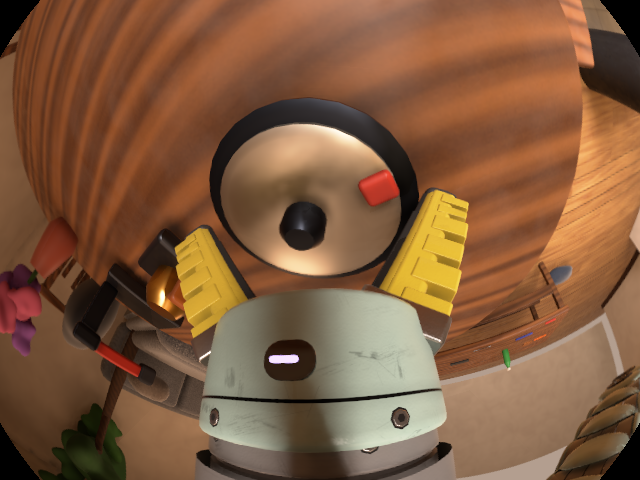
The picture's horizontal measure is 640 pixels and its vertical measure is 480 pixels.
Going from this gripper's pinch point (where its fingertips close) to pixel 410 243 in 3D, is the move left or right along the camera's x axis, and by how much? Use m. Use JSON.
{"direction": "right", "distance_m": 0.034}

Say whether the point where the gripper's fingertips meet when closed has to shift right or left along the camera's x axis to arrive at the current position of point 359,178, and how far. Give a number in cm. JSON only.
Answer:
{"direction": "right", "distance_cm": 2.2}

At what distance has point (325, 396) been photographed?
0.03m

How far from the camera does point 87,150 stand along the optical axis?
0.14 metres

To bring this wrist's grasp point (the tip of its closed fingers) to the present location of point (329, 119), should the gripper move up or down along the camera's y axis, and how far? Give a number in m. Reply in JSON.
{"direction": "up", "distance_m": 0.050}

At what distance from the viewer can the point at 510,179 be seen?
121 mm

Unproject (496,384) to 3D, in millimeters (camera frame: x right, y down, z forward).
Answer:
(4346, 3558, 3395)

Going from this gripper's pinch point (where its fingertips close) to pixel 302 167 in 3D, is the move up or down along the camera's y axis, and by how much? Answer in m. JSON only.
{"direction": "up", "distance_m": 0.030}

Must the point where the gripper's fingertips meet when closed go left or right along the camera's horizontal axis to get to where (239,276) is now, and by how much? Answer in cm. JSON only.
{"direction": "left", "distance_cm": 2.9}

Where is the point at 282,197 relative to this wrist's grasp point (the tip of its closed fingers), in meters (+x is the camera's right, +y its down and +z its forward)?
(-0.019, -0.017, 0.004)

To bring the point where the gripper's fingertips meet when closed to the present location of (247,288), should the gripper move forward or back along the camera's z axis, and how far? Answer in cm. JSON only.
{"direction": "back", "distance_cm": 4.3}

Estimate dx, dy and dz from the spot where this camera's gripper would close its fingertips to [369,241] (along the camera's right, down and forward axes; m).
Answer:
(0.032, 0.008, 0.018)

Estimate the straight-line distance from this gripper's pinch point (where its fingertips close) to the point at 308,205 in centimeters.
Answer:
1.3

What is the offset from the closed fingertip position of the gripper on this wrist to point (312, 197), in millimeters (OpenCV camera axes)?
(-2, -16, 1)

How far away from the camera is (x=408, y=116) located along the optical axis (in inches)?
4.38

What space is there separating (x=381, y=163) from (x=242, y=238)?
0.10 metres

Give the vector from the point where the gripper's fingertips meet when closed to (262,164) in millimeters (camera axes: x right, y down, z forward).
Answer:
(-28, -33, -9)

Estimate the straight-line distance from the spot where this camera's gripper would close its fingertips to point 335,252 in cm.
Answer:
3.4

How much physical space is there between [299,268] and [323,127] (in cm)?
10.2

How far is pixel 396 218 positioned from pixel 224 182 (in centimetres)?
10.3
